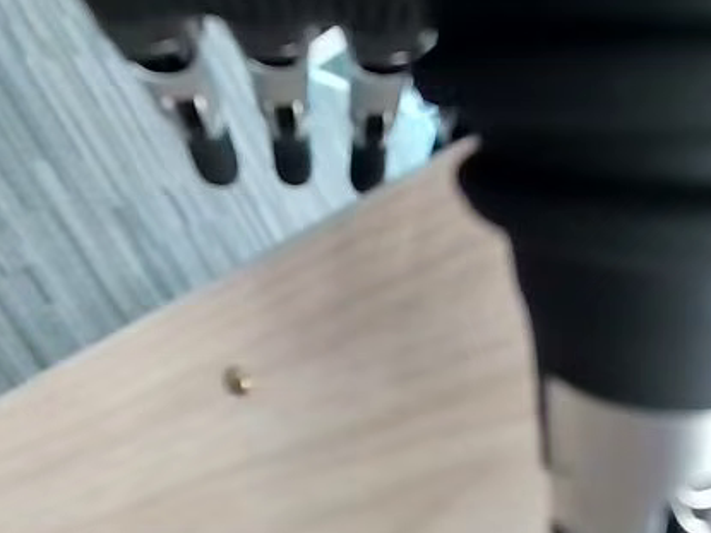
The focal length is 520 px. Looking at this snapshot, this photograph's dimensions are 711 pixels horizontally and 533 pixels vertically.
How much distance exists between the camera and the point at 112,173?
1108 millimetres

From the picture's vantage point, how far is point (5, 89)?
97.6cm

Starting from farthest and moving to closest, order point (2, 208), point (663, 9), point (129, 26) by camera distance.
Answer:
1. point (2, 208)
2. point (129, 26)
3. point (663, 9)

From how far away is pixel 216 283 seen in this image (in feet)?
0.43

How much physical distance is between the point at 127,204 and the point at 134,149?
173 mm

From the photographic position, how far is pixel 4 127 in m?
0.93

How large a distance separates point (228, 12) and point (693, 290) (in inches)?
2.59

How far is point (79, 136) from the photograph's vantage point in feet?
3.53

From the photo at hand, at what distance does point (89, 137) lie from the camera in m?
1.10

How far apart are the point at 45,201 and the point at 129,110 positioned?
0.42 meters

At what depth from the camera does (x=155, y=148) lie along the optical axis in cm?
127.7

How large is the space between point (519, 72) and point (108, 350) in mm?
141

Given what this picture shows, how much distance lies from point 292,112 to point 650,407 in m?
0.15

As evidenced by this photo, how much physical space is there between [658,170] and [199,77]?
0.13 m

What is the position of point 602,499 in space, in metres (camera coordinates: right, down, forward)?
(0.031, 0.029, 0.064)

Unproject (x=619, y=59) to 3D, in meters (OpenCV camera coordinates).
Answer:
(0.021, -0.016, 0.041)

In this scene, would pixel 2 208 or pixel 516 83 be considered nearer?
pixel 516 83

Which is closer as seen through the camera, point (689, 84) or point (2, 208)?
point (689, 84)

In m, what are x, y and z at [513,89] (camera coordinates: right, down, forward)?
(0.014, -0.016, 0.047)

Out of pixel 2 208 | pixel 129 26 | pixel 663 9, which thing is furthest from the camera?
pixel 2 208

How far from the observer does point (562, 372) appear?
6.0 cm

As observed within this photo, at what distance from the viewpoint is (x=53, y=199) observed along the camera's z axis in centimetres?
94.9
